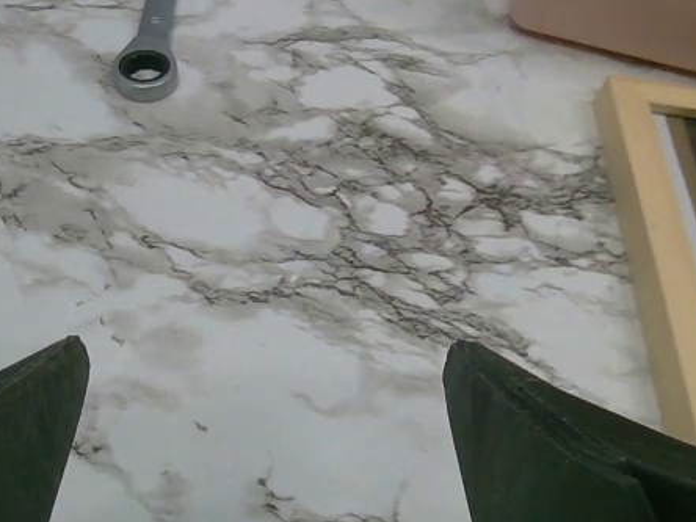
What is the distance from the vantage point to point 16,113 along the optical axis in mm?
321

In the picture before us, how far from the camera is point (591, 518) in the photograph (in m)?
0.083

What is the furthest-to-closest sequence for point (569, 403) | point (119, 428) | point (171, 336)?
point (171, 336), point (119, 428), point (569, 403)

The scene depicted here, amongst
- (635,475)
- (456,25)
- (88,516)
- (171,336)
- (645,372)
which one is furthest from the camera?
(456,25)

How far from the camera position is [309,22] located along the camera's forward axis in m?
0.402

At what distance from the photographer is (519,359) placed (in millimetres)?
282

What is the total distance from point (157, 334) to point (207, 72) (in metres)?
0.174

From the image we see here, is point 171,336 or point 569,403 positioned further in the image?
point 171,336

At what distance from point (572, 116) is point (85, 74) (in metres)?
0.290

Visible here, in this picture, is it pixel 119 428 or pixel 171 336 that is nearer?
pixel 119 428

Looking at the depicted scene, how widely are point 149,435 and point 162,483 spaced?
0.066ft

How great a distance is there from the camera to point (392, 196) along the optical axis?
327mm

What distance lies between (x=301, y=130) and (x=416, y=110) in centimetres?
7.1

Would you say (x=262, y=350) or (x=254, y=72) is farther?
(x=254, y=72)

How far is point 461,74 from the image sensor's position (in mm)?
393

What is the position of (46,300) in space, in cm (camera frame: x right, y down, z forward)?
(-13.5, 1.7, 26.2)

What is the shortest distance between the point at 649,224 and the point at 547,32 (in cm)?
16.8

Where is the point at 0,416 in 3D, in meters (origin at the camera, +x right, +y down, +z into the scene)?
(-0.059, 0.026, 0.098)

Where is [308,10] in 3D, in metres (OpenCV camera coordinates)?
(-0.027, -0.166, 0.409)

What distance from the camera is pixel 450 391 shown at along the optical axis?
147mm

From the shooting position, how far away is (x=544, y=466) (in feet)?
0.317

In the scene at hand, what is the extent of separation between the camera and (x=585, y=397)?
0.908 feet

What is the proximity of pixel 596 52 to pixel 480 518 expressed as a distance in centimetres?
37.8
